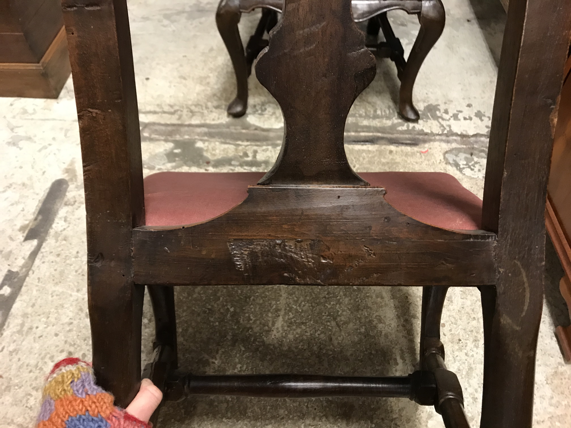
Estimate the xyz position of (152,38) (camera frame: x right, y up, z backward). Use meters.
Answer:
(-0.68, 0.90, -2.17)

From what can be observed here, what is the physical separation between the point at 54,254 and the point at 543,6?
134cm

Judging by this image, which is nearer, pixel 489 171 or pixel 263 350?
pixel 489 171

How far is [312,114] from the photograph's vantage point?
50 centimetres

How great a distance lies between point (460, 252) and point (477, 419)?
704 millimetres

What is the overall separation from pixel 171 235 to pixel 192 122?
4.38 ft

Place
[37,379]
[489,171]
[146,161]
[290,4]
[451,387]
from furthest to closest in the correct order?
1. [146,161]
2. [37,379]
3. [451,387]
4. [489,171]
5. [290,4]

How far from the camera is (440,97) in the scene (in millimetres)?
1901

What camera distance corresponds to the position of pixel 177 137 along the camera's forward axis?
1.71 metres

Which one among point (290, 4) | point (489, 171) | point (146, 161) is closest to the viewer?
point (290, 4)

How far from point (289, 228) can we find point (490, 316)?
0.28 metres

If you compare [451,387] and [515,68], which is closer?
[515,68]

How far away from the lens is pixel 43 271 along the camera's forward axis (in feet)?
4.13

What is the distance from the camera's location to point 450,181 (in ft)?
2.47

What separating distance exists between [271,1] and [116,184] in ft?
3.84

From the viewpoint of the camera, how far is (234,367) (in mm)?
1083

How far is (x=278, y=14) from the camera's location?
2168mm

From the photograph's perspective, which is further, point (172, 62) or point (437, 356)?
point (172, 62)

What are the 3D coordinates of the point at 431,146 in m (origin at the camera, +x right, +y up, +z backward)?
(0.58, 0.27, -1.70)

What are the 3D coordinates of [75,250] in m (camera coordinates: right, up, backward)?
(-0.65, -0.11, -1.31)

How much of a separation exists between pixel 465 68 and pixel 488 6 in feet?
2.35

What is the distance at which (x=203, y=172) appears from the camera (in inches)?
33.8

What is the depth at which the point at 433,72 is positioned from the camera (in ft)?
6.65
